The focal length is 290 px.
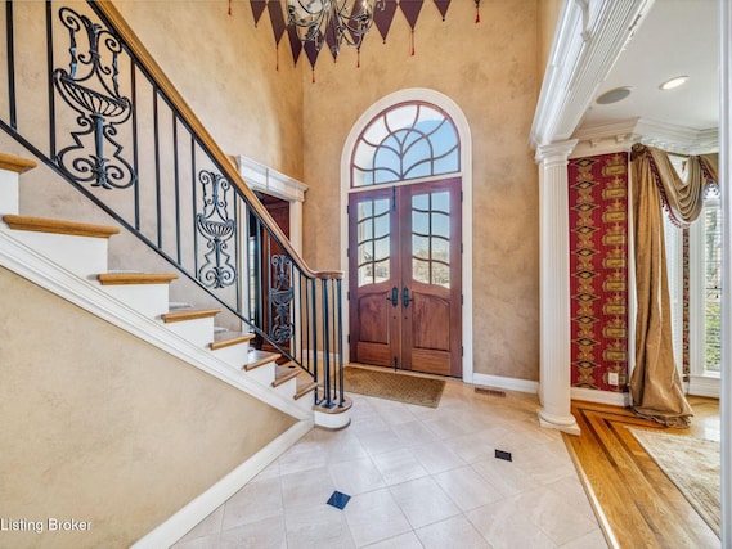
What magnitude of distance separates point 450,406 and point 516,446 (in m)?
0.65

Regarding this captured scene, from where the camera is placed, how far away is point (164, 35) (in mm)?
2326

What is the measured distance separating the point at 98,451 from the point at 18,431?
27 centimetres

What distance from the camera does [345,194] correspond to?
12.5 feet

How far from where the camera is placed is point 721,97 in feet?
1.87

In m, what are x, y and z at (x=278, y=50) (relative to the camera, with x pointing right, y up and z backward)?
(-1.09, 2.79, -3.58)

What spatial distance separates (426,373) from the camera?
11.2 feet

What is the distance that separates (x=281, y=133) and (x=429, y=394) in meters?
3.50

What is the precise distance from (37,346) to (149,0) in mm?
2752

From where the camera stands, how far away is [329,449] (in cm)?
202

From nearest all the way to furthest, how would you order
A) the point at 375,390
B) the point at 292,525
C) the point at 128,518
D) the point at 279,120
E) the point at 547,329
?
the point at 128,518 → the point at 292,525 → the point at 547,329 → the point at 375,390 → the point at 279,120

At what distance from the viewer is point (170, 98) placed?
1.36 m

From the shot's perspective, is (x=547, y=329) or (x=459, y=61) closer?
(x=547, y=329)

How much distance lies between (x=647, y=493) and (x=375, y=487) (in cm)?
154

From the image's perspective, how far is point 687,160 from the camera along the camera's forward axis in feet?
8.85

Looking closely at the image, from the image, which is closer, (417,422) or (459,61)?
(417,422)

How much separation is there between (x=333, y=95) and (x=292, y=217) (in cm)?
174

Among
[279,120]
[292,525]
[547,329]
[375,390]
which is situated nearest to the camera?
[292,525]

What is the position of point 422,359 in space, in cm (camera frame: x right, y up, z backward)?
(67, -100, -343)

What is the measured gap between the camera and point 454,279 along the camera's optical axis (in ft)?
10.8

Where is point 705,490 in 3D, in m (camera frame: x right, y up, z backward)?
(1.92, -1.22, -1.67)

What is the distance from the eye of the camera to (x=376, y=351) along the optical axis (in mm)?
3670

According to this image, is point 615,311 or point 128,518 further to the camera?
point 615,311
